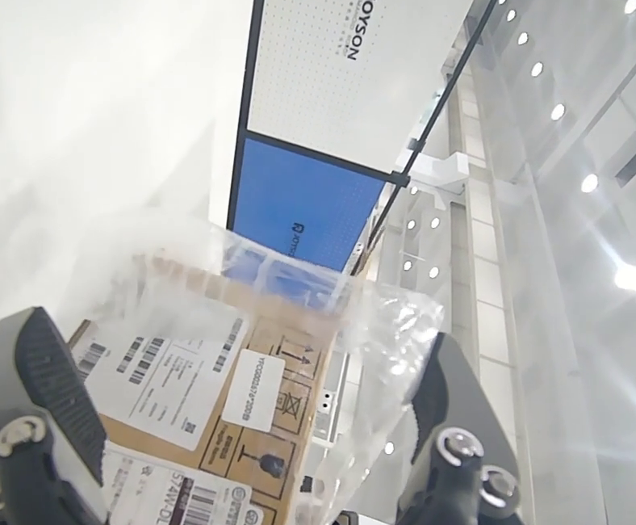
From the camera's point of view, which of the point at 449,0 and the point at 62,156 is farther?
the point at 449,0

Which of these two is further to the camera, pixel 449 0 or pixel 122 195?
pixel 449 0

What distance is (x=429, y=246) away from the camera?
795.4 centimetres

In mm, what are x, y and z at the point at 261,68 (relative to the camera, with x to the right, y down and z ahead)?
(-318, -1057, 2234)

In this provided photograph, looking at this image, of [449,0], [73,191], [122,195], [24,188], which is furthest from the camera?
[449,0]

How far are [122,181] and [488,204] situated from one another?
8.569 meters

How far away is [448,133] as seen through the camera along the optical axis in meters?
8.591

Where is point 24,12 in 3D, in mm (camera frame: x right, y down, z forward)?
(-103, -90, 128)

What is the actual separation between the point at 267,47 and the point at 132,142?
2199 millimetres

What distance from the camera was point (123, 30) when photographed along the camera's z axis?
0.630 feet

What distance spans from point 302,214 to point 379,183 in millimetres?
558

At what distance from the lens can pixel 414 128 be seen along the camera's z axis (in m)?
2.322

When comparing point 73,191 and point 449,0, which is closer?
point 73,191

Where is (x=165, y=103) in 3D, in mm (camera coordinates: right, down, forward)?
(-102, -107, 261)

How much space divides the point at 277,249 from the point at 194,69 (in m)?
2.771

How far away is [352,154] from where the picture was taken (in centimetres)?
247.6

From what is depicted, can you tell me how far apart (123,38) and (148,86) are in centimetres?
3.9

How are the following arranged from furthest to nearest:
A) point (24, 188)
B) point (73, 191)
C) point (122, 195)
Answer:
point (122, 195)
point (73, 191)
point (24, 188)

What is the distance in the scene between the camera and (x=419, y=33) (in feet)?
6.641

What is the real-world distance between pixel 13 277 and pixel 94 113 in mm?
91

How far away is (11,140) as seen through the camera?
5.36 inches

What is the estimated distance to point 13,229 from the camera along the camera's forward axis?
0.148 meters

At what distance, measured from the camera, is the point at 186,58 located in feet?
0.900
